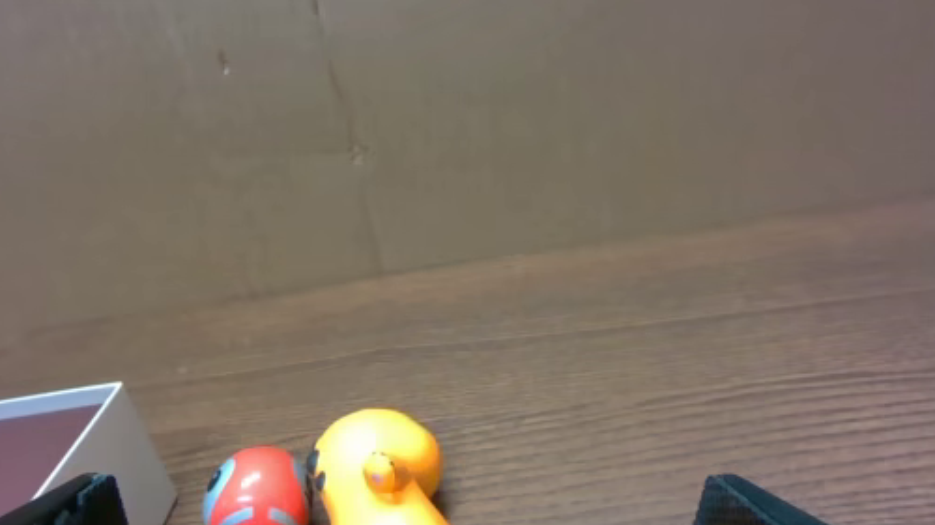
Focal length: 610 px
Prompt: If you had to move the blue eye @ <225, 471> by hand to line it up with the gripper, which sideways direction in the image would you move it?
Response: right

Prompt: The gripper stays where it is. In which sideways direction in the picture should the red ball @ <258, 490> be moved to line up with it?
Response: right

